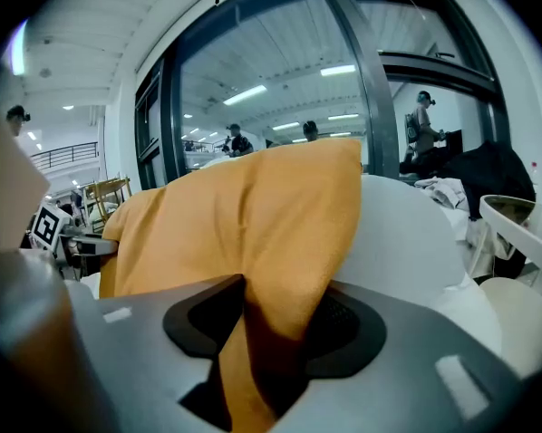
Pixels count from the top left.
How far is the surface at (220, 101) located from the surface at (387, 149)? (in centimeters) 436 cm
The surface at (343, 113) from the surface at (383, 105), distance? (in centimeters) 546 cm
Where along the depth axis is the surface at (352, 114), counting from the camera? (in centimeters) 391 cm
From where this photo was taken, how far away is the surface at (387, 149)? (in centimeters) 41 cm
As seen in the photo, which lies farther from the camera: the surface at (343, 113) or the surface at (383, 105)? the surface at (343, 113)
